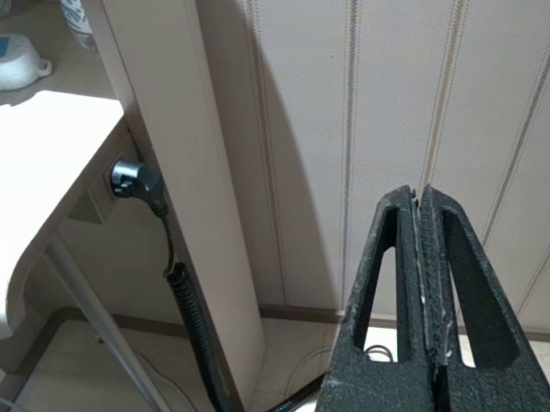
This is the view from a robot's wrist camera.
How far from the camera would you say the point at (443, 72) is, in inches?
22.1

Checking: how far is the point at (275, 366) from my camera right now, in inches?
40.5

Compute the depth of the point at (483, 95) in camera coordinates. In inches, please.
22.3

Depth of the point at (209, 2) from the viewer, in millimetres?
576

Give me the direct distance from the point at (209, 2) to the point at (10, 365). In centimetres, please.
86.8

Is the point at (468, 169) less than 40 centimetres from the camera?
no

